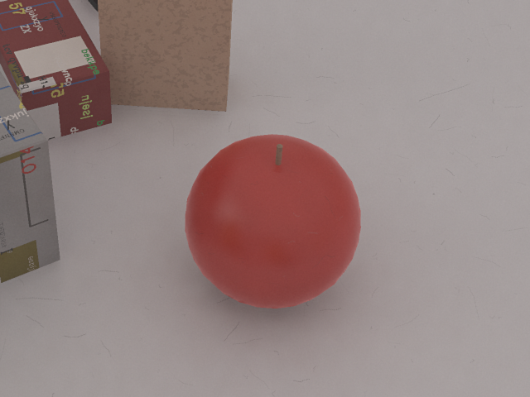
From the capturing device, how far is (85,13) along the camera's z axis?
2.227 ft

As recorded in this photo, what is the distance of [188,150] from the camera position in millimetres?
606

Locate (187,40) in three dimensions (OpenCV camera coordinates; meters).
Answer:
(-0.039, -0.079, 0.593)

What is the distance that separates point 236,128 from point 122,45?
2.90 inches

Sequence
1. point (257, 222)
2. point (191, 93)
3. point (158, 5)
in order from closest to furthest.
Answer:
point (257, 222)
point (158, 5)
point (191, 93)

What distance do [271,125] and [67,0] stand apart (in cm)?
12.7

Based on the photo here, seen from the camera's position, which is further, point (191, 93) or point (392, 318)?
point (191, 93)

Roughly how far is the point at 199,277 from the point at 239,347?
0.145 feet

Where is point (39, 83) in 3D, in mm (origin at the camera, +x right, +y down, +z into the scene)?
(-111, -56, 579)

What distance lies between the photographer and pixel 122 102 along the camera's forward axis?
62.4cm

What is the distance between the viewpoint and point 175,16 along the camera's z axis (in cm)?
58.2

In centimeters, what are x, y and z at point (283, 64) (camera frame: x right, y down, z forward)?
(1.0, -7.5, 65.7)

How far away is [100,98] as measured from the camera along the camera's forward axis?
1.968ft

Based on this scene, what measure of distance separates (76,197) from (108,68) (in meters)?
0.074

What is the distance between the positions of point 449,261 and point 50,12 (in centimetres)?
24.4

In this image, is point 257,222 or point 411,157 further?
point 411,157

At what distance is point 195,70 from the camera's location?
1.991 ft

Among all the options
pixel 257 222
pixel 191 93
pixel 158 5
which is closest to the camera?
pixel 257 222

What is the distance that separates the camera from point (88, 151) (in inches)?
23.66

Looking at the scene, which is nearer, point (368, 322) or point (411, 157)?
point (368, 322)

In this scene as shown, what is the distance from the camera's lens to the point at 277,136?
52.0cm

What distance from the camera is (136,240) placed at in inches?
22.10

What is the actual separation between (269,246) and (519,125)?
20.7 cm
